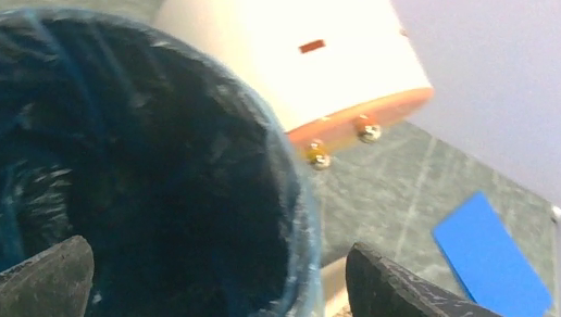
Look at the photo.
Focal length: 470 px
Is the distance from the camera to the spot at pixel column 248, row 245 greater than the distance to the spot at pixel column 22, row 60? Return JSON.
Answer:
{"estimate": true}
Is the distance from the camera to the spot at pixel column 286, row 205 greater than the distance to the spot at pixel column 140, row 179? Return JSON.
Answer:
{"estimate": false}
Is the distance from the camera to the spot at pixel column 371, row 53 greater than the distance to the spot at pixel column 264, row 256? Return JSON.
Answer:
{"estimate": true}
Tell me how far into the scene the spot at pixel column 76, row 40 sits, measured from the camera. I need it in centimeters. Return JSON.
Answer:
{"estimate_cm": 25.5}
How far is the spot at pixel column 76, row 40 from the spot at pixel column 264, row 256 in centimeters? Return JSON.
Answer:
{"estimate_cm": 16.6}
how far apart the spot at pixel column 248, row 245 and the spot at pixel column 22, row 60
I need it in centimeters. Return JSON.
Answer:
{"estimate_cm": 17.1}
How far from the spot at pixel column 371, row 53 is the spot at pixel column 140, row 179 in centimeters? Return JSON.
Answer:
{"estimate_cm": 21.2}
